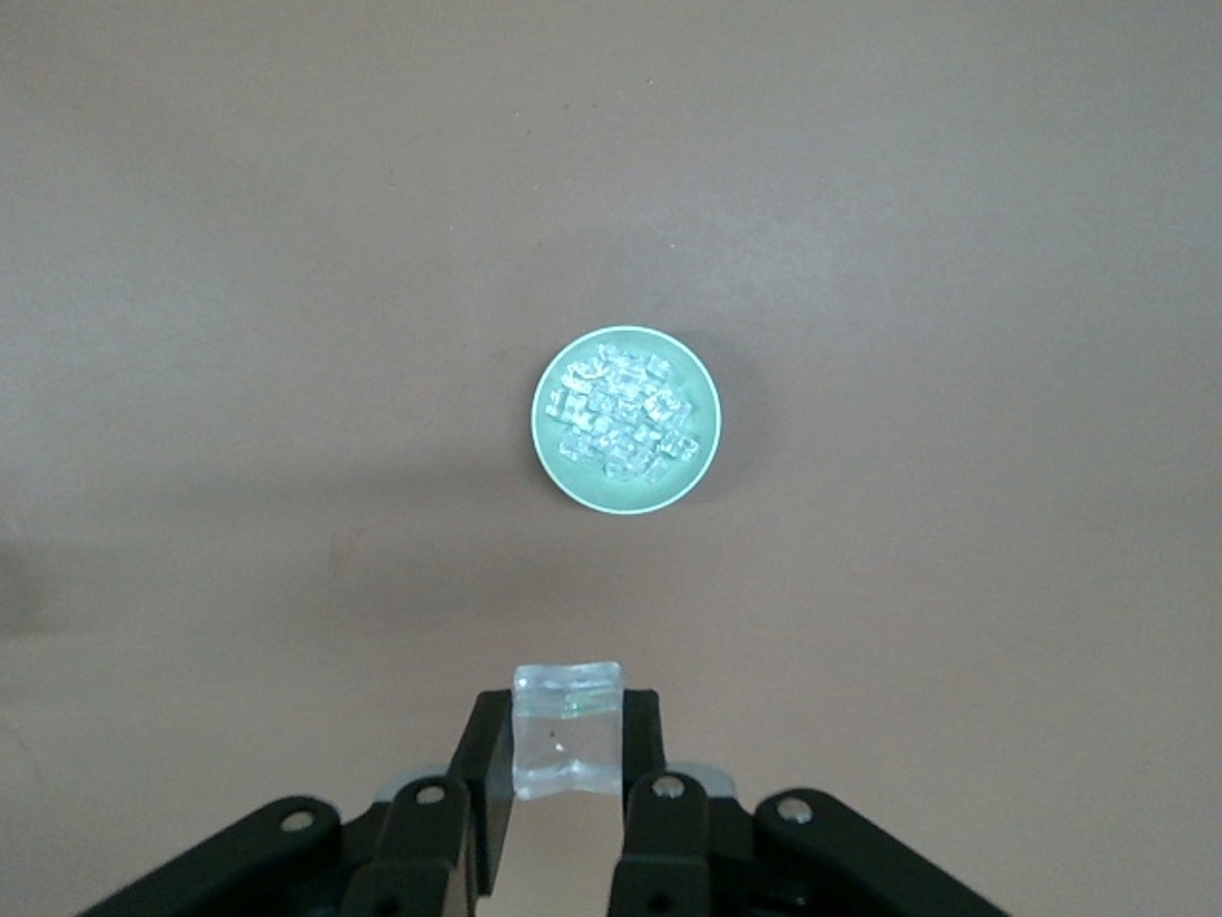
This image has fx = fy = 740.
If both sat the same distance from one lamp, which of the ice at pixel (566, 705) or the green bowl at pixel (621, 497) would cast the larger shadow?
the green bowl
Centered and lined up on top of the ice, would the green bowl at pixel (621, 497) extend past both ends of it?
yes
